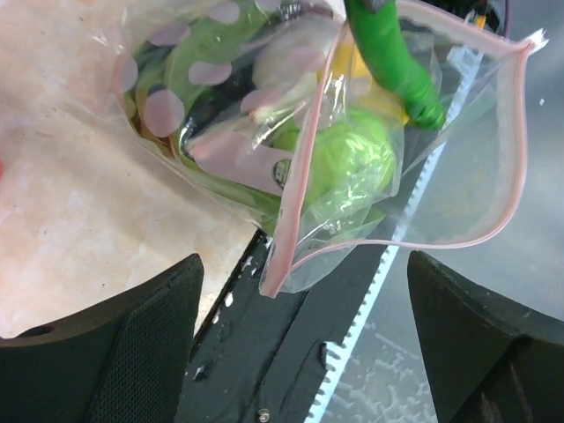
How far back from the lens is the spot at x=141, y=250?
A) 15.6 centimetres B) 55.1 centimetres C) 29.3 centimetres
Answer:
C) 29.3 centimetres
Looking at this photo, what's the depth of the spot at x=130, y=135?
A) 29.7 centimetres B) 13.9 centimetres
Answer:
A) 29.7 centimetres
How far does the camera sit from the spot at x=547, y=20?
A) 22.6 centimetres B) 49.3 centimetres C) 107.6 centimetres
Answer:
B) 49.3 centimetres
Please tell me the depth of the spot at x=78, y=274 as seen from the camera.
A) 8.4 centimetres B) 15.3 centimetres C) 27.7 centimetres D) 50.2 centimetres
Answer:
C) 27.7 centimetres
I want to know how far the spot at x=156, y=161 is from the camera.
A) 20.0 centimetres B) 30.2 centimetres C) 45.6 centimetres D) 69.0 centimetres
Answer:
B) 30.2 centimetres
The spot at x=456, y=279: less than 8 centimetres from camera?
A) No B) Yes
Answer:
A) No
